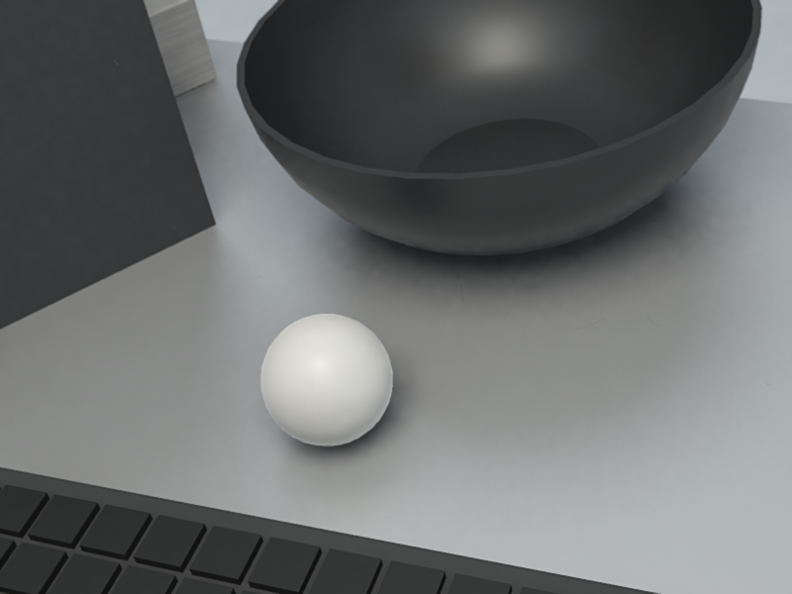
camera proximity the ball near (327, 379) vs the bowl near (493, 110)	ball
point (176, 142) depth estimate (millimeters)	477
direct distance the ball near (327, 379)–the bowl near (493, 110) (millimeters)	200
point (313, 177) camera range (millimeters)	413
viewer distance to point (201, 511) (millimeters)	368
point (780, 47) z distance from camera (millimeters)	2283
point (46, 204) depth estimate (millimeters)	460
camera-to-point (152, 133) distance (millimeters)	469
